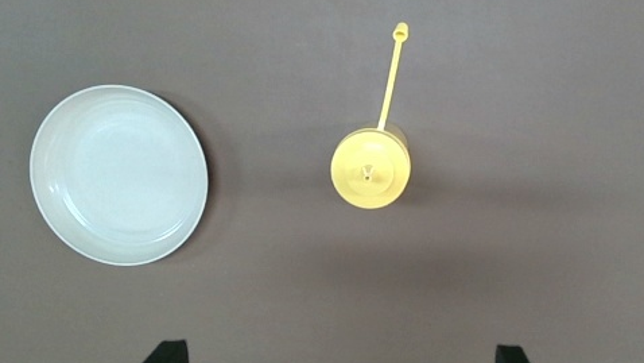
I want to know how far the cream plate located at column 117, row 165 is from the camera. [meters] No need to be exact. approximately 0.58 meters
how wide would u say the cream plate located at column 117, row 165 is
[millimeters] approximately 196 millimeters
